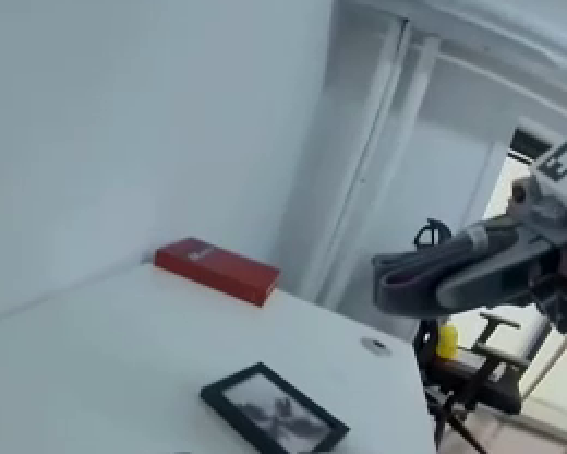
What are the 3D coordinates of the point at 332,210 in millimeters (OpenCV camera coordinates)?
(278, -96, 1895)

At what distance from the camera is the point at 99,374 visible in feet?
1.027

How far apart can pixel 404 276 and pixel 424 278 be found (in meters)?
0.016

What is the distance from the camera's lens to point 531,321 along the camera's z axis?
2.114 meters

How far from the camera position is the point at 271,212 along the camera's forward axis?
66.40 inches

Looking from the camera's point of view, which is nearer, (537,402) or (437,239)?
(437,239)

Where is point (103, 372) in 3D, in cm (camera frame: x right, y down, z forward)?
(-20.8, 16.3, 31.9)

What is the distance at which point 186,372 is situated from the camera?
375 mm

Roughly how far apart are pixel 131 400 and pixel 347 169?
1.711 m

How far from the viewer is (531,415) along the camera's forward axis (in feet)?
6.739

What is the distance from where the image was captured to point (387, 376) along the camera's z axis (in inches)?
20.83

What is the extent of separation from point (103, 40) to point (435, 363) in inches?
67.68

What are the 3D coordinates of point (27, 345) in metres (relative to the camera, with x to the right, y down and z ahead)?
(-0.309, 0.132, 0.307)

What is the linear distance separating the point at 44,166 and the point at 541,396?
3.345 metres

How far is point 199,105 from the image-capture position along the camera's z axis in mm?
714

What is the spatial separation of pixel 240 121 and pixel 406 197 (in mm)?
1324

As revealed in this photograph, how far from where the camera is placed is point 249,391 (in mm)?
368

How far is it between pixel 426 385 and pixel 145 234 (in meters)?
1.514

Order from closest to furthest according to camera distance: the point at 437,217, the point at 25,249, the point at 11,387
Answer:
the point at 11,387
the point at 25,249
the point at 437,217

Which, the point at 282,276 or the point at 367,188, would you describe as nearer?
the point at 367,188

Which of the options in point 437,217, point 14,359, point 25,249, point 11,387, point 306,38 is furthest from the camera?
point 437,217

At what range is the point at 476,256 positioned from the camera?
26.4 cm

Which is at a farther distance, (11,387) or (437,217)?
(437,217)
